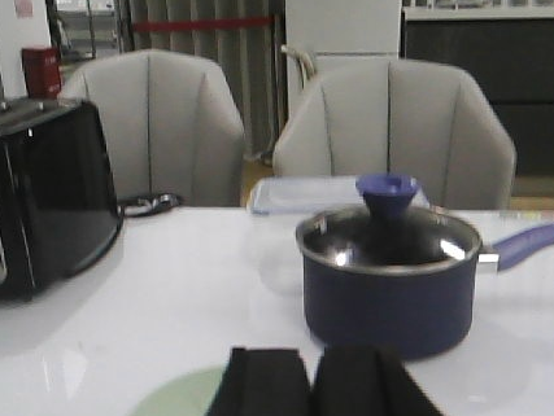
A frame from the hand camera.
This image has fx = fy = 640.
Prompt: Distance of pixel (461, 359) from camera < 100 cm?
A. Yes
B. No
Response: A. Yes

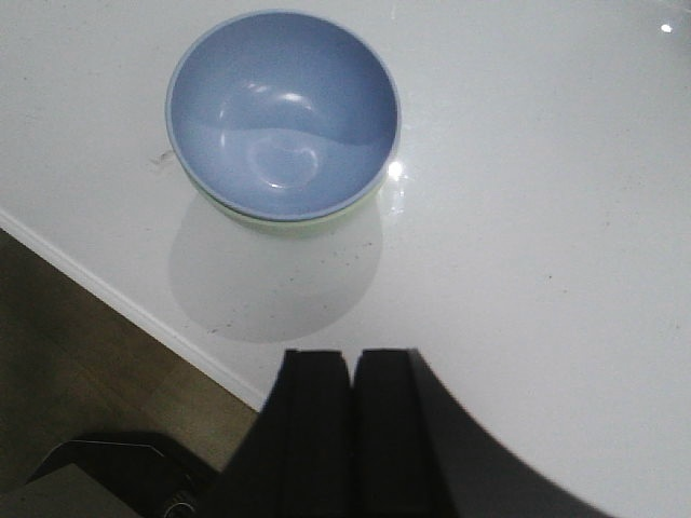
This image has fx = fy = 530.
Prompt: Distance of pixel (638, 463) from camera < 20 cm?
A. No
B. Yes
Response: A. No

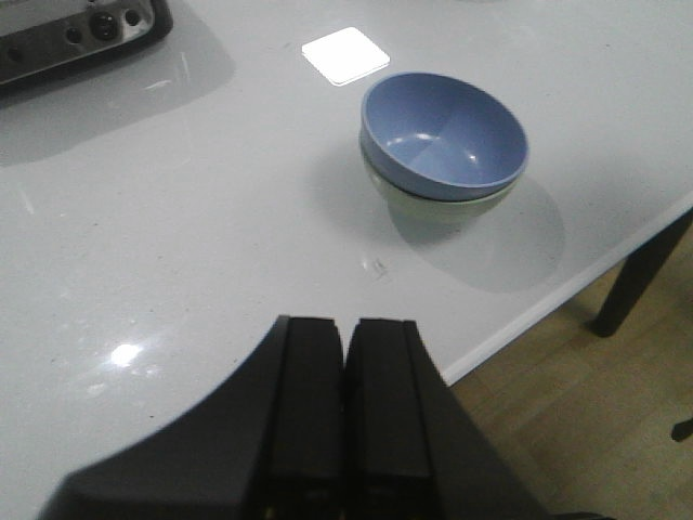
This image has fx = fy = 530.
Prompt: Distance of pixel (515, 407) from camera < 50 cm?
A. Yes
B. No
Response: B. No

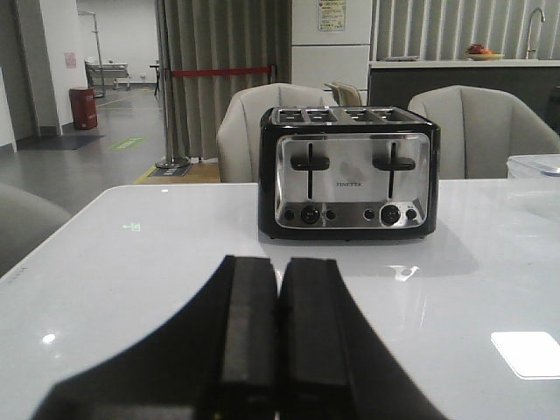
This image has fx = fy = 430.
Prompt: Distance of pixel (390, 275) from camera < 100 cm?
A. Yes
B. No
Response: A. Yes

